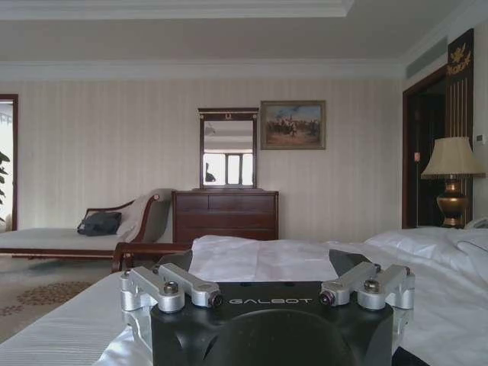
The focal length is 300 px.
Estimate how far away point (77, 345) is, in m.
0.896
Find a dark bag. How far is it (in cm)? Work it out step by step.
Position in the image: (100, 223)
Edges: (80, 223), (120, 223)
Size in the image = 120 - 80 = 40 px
Real size: about 43.4 cm
Distance from the camera = focal length * real size / size in the image = 300 * 43.4 / 40 = 325.5 cm
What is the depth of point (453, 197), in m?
2.356
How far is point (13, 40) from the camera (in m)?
3.182
